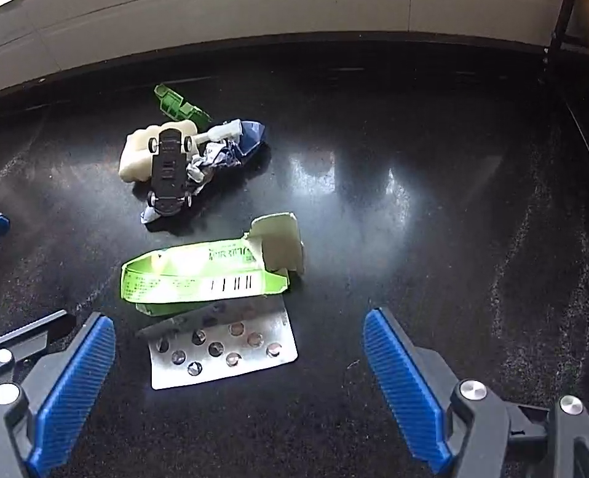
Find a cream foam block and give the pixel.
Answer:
(141, 160)

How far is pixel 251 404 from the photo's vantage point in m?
0.248

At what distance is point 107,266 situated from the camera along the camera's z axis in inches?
12.11

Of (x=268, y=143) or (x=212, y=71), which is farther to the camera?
(x=212, y=71)

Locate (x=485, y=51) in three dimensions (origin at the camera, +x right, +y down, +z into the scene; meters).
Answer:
(0.226, -0.206, 0.353)

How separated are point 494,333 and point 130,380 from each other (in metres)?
0.281

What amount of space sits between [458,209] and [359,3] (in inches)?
9.12

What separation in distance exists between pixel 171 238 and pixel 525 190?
331 millimetres

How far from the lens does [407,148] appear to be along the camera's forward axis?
338 millimetres

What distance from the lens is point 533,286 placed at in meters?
0.267

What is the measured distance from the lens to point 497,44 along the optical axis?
1.134ft

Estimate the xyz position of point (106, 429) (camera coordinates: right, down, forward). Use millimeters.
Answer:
(-141, 152, 241)

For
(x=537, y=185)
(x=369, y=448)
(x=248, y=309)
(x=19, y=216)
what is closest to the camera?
(x=369, y=448)

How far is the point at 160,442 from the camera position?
23.6cm

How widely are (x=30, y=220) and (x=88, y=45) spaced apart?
231 mm

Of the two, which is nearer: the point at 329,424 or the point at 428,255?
the point at 329,424

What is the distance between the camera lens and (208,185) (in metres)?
0.338

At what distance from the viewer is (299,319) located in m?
0.275
